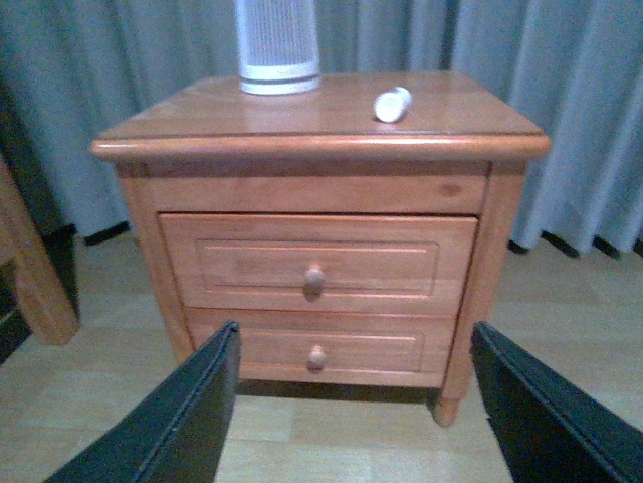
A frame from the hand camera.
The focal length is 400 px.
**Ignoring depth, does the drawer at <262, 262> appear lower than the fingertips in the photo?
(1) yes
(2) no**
(2)

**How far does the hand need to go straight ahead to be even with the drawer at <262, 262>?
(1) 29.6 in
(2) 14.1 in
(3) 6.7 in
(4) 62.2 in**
(2)

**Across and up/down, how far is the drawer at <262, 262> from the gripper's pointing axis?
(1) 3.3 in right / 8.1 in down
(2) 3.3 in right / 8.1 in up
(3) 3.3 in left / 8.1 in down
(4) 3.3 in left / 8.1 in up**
(3)

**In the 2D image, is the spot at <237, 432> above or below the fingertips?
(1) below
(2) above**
(1)

